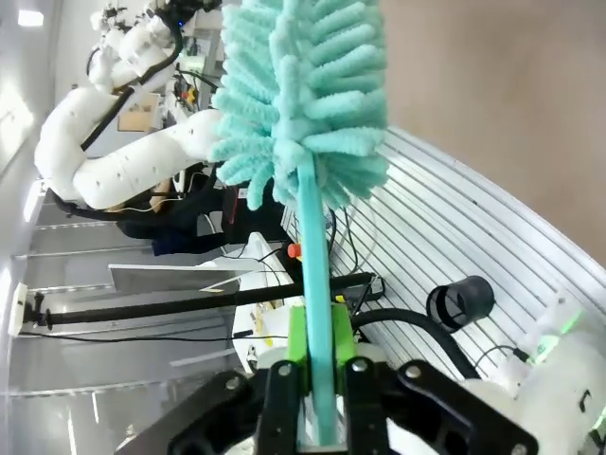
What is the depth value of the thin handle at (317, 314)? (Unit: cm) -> 12.6cm
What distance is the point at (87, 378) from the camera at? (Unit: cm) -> 224.2cm
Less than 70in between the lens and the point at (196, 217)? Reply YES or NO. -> NO
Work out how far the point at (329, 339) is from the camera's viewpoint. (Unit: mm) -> 125mm
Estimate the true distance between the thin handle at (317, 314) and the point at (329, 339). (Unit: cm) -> 1.1cm
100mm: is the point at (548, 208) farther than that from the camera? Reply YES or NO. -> YES
